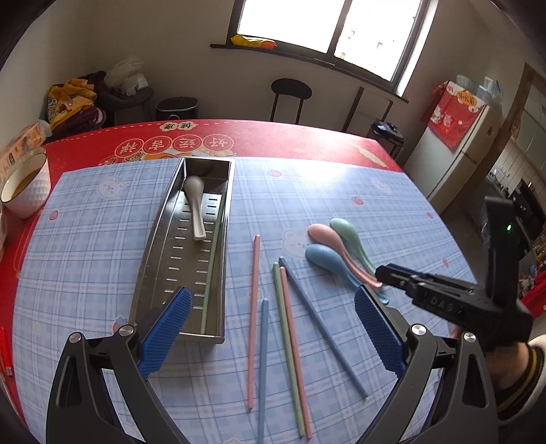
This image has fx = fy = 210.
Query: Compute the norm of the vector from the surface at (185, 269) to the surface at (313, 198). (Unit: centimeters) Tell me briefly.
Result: Going straight from the surface at (185, 269) to the surface at (313, 198) covers 25.9 cm.
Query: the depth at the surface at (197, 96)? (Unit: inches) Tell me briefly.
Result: In camera coordinates, the surface at (197, 96) has a depth of 39.7 in.
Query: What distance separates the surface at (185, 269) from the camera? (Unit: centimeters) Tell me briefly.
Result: The z-distance from the camera to the surface at (185, 269) is 24.7 cm.
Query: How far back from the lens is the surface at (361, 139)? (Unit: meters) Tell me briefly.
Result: In this image, the depth of the surface at (361, 139) is roughly 0.683 m.
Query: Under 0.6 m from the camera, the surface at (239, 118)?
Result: Nope.
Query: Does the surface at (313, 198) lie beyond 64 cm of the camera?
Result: Nope.
